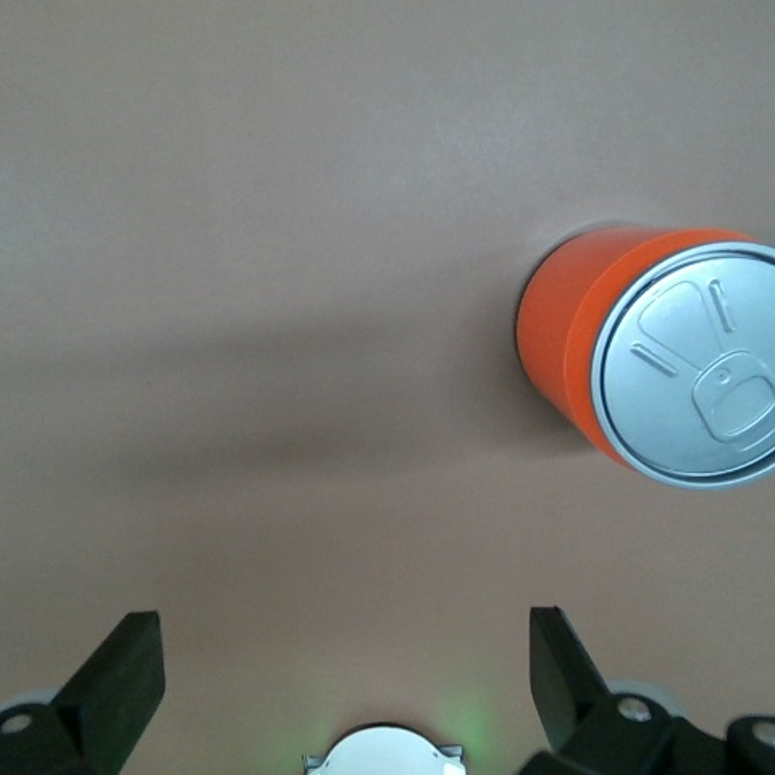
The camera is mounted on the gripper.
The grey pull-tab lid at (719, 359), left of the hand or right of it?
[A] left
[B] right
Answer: [B]
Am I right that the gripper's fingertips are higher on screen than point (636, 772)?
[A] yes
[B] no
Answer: [A]
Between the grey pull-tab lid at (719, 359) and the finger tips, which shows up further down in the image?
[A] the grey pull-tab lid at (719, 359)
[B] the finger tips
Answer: [B]
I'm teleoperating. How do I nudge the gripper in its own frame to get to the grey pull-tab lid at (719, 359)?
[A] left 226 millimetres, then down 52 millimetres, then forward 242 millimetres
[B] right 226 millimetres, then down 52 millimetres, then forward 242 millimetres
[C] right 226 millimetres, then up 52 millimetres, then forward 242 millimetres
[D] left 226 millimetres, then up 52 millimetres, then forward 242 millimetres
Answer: [C]
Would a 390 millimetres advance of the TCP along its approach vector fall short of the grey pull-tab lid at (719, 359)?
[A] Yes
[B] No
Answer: [B]
